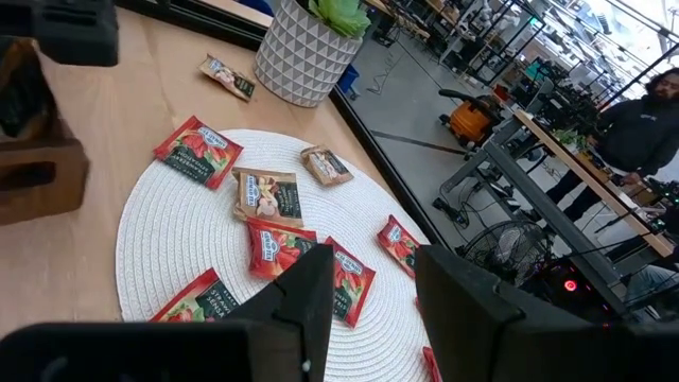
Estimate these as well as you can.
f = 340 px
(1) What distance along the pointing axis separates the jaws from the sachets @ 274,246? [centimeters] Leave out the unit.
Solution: 18
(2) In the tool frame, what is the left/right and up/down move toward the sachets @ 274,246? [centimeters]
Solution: left by 7; down by 10
